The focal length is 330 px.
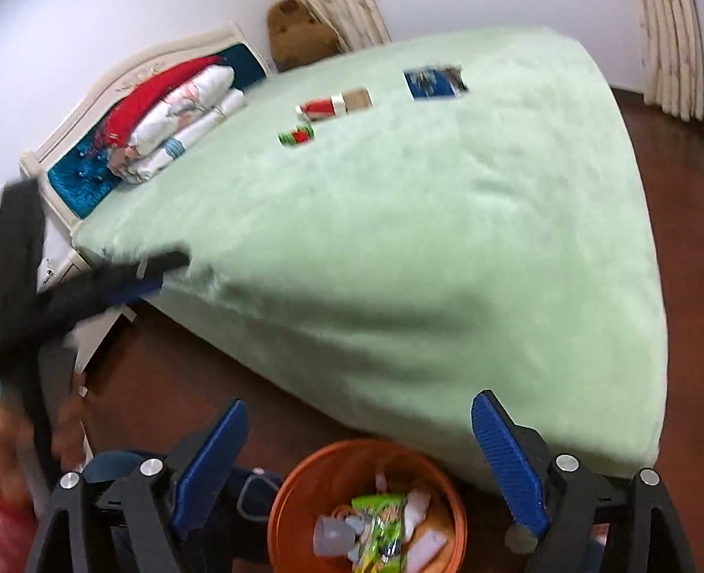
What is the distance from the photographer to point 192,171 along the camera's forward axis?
0.680m

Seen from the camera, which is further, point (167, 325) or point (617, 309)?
point (167, 325)

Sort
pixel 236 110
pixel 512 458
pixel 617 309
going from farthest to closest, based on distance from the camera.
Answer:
pixel 236 110 → pixel 617 309 → pixel 512 458

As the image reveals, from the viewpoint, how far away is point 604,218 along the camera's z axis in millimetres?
183

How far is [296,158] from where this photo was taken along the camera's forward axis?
15.14 inches

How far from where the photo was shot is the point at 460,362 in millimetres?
171

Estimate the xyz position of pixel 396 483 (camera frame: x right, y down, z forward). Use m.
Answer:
(0.068, 0.301, 0.431)

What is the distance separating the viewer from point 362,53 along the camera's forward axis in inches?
55.58

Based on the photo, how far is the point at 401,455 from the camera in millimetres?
343

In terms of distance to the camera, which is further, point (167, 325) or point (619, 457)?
point (167, 325)

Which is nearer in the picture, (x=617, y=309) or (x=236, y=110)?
(x=617, y=309)

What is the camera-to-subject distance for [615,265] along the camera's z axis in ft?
0.517

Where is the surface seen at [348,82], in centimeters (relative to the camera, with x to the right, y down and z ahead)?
(-1.4, -55.0, 74.9)

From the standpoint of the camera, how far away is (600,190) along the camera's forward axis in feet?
0.659

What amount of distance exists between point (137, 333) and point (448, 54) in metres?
1.730

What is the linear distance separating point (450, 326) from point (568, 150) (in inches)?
8.50

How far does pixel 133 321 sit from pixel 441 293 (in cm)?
174.9

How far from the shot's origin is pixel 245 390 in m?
0.869

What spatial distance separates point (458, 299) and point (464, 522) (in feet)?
0.821

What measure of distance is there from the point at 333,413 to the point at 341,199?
0.248 m

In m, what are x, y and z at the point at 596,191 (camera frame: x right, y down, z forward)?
(0.197, -0.082, 0.201)

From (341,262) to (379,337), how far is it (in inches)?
2.16

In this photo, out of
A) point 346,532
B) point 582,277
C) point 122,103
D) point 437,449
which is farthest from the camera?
point 122,103
